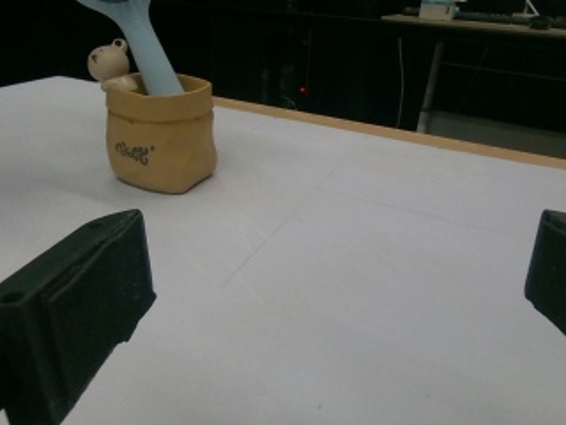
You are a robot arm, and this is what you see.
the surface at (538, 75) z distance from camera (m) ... 1.368
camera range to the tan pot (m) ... 0.278
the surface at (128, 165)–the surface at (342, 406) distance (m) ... 0.232
